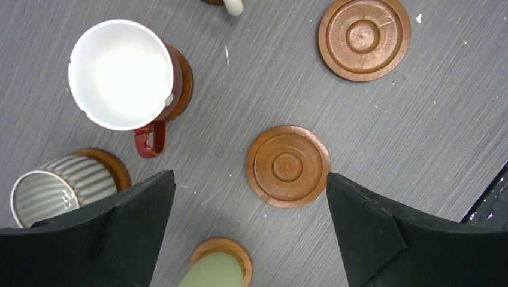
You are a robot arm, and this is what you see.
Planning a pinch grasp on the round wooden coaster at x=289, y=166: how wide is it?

0.108 meters

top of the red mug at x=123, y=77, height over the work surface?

0.091 meters

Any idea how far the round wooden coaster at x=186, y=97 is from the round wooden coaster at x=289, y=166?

0.162 meters

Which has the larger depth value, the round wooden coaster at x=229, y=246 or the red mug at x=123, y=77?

The round wooden coaster

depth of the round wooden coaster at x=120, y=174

0.354 meters

